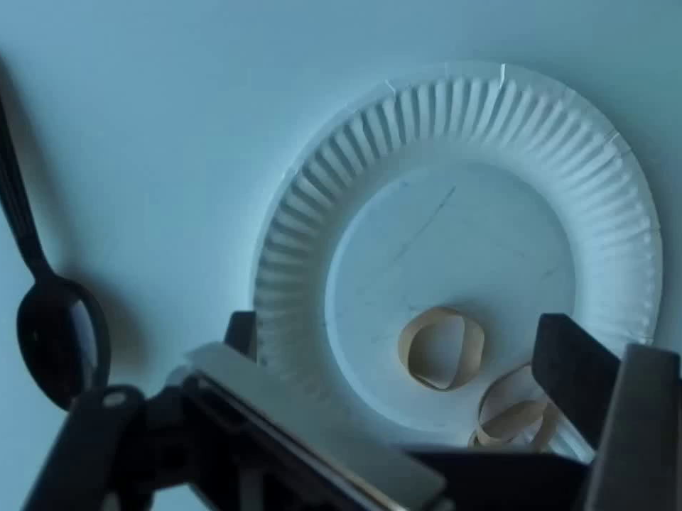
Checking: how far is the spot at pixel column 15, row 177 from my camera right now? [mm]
about 203 millimetres
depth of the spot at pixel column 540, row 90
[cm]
about 27.0 centimetres
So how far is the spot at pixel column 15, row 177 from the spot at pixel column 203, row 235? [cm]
about 7.9 centimetres
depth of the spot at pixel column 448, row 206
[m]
about 0.269 metres
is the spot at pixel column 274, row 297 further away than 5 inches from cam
yes
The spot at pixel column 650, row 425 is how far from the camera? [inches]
about 3.9 inches
